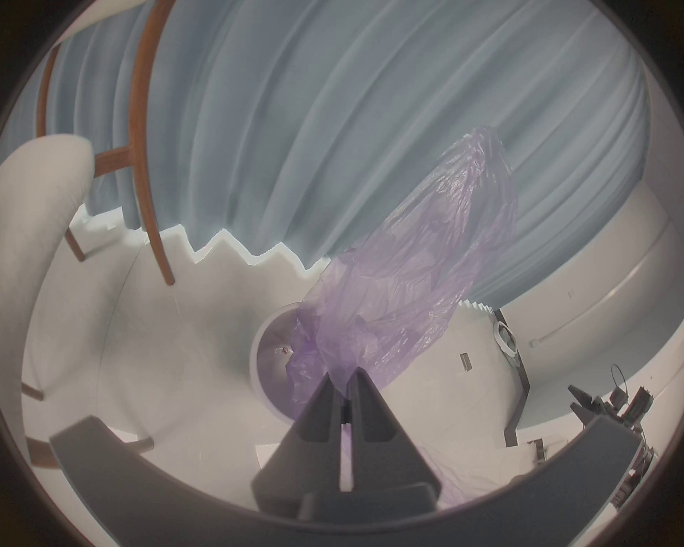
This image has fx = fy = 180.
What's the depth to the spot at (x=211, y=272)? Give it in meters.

0.498 meters

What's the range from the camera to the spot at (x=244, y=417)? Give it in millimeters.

345 millimeters

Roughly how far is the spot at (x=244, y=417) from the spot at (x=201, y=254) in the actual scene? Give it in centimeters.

48.8 centimeters

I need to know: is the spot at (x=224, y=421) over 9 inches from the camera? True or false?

True

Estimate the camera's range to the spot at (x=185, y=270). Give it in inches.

17.8 inches

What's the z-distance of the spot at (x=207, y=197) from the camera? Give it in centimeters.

38.2 centimeters

